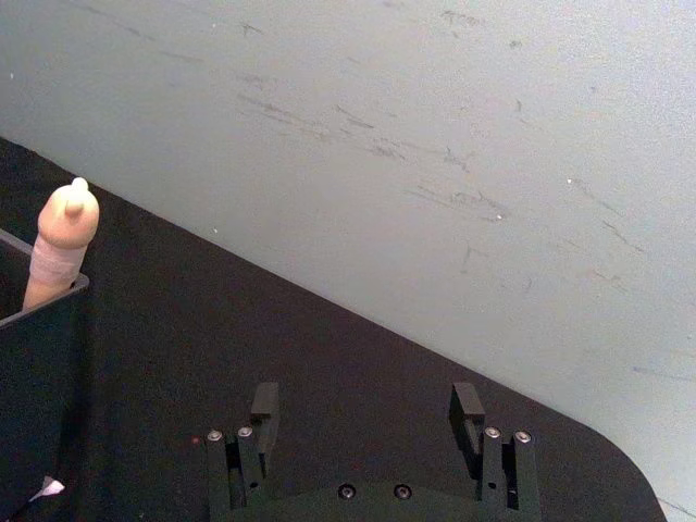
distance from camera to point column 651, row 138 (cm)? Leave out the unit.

32.4

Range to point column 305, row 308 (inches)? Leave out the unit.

16.4

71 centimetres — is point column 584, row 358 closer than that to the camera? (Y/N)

Y

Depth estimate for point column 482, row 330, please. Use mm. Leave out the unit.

418

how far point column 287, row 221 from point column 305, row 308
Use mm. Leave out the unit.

92

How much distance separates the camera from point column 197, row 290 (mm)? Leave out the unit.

385

